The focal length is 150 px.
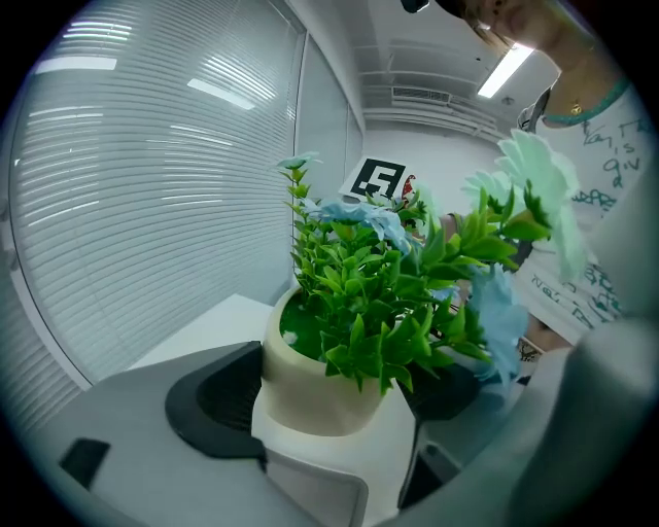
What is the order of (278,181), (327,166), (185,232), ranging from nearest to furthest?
1. (185,232)
2. (278,181)
3. (327,166)

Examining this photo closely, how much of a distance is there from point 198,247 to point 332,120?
149.1 centimetres

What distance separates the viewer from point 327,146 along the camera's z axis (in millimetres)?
1158

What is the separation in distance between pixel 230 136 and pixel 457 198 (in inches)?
134.57

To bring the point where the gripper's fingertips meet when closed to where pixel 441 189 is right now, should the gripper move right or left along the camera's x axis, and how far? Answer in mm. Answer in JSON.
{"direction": "right", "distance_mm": 2047}

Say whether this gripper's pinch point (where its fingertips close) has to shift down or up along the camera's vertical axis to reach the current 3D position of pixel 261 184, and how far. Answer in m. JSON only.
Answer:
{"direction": "up", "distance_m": 0.426}

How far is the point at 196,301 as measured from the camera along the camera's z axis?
44.9cm

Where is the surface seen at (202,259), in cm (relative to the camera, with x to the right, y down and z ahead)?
(-44.8, -1.9, 45.7)

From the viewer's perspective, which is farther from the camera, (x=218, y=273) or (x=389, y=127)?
(x=389, y=127)

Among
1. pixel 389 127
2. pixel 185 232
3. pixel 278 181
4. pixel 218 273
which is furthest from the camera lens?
pixel 389 127

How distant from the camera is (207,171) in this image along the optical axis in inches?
15.50

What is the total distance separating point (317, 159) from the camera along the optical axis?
1044 mm

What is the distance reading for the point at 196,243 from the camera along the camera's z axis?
424 mm

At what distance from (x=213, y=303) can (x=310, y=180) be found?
96.1cm

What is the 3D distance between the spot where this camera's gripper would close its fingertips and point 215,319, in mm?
455

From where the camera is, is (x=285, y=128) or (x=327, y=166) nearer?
(x=285, y=128)

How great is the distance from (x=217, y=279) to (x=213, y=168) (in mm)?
411

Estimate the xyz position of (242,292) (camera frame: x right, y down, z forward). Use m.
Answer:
(-0.404, 0.129, 0.661)

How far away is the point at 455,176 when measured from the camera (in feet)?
7.107

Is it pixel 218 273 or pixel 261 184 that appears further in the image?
pixel 261 184

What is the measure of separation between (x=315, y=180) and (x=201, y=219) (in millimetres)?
896

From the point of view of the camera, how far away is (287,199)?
0.840m

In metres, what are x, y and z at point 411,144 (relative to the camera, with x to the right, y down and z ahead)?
(1.497, -2.214, 2.223)

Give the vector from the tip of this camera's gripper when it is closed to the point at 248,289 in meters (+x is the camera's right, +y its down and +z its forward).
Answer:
(-0.399, 0.066, 0.587)

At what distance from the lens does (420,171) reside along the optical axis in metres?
2.338

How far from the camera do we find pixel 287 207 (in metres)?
0.861

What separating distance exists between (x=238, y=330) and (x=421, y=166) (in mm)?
3375
